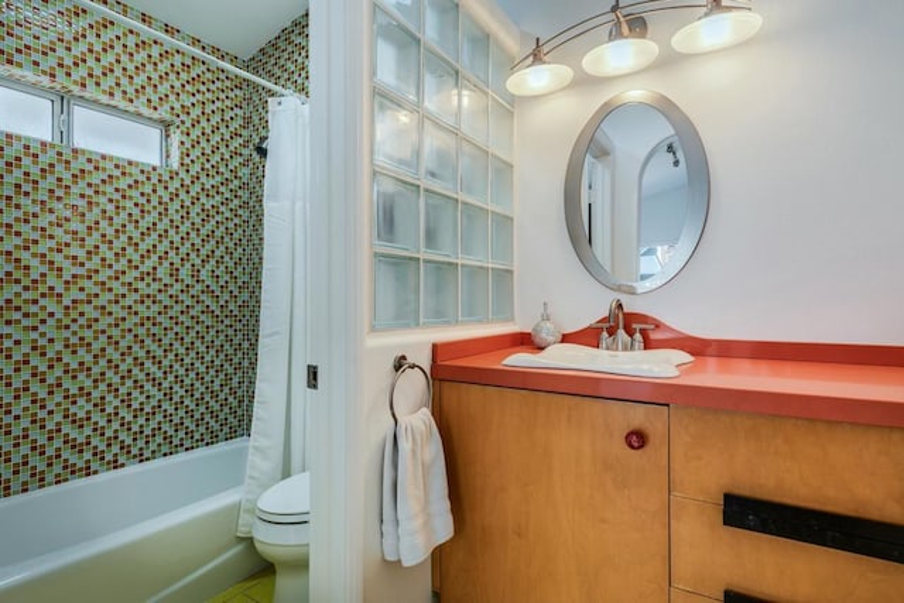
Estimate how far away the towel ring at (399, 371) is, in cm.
112.8
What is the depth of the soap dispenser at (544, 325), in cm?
163.9
